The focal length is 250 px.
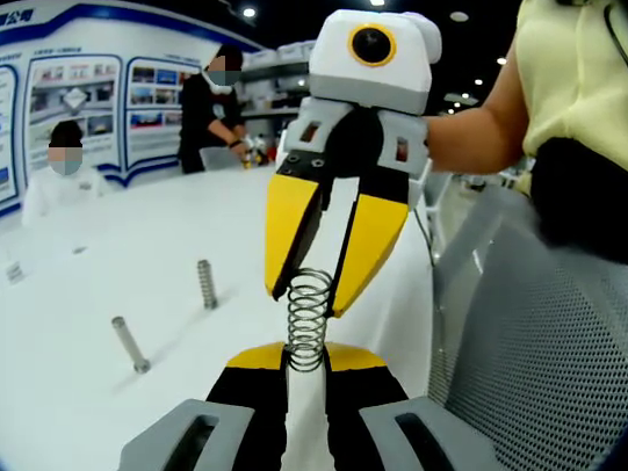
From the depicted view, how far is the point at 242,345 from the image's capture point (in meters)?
0.209

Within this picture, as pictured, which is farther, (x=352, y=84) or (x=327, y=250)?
(x=327, y=250)

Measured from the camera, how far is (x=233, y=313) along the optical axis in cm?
24.9

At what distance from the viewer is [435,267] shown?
14.76 inches

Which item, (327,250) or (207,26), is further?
(207,26)

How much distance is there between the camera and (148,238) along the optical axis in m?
0.411

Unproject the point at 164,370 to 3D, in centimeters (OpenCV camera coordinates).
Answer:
(-12.9, 12.0, 16.2)

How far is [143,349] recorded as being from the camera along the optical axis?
0.578ft

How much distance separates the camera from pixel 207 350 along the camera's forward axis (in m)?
0.195

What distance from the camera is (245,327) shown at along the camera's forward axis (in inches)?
9.11

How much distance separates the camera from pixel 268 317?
9.83 inches

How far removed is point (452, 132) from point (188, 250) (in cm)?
43.1

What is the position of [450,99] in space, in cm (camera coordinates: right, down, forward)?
(315.0, -302.6, 430.6)

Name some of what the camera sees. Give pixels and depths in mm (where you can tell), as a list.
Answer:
- white table [29, 407]
- spring [309, 312]
- bare pin [129, 345]: 141 mm
- ribbed pin [206, 284]: 241 mm

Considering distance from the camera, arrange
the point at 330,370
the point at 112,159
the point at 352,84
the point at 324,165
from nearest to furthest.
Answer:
1. the point at 330,370
2. the point at 324,165
3. the point at 352,84
4. the point at 112,159

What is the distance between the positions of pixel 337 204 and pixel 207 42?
2.876m

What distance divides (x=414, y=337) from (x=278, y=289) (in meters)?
0.207

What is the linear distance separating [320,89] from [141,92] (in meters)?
2.491
